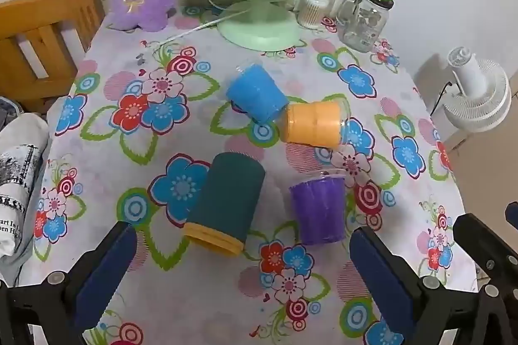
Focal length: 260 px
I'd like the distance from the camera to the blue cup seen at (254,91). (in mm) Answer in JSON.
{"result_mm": 340}

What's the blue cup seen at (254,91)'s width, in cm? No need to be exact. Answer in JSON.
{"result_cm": 7}

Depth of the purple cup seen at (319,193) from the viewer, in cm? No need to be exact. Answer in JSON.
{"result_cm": 27}

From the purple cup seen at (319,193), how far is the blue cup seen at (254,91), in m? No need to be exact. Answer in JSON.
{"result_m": 0.16}

